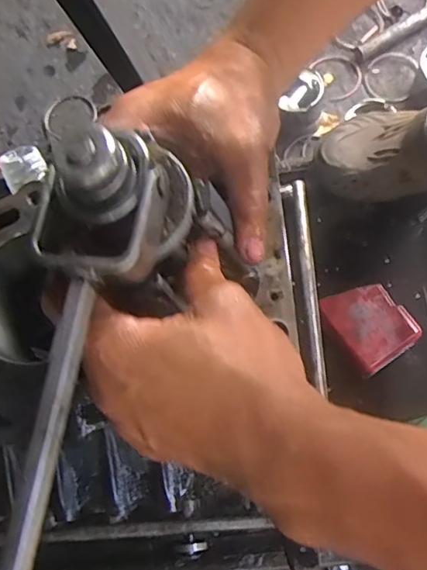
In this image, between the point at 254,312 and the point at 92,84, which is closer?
the point at 254,312

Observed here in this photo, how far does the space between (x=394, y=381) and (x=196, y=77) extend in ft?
2.108

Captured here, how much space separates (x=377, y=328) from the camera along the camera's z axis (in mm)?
780

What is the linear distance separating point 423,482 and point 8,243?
1.041 feet

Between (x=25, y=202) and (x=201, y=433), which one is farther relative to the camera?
(x=25, y=202)

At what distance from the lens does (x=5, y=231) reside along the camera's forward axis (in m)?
0.390

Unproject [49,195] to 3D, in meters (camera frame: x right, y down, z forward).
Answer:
(-0.070, -0.038, 0.242)

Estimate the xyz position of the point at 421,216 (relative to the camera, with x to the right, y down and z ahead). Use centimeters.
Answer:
(33.8, -11.0, 88.0)

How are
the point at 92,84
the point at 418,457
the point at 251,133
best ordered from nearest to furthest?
the point at 418,457 < the point at 251,133 < the point at 92,84

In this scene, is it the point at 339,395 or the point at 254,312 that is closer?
the point at 254,312

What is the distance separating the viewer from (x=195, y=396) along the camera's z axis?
0.207 metres

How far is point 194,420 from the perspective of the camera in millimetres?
206

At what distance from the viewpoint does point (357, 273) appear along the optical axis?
87.4 cm

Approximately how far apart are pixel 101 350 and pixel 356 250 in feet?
2.373

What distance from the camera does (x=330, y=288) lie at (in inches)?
34.42

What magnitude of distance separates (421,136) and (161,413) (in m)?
0.578

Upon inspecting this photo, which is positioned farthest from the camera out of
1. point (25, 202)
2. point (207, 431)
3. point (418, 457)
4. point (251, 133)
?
point (25, 202)

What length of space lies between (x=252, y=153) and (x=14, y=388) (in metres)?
0.216

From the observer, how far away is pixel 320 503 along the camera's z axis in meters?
0.188

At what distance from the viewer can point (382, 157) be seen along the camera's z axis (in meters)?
0.696

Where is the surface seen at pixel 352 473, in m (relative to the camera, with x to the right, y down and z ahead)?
(0.048, 0.064, 0.180)

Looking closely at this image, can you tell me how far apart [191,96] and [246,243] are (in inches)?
3.27

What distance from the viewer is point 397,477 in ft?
0.567
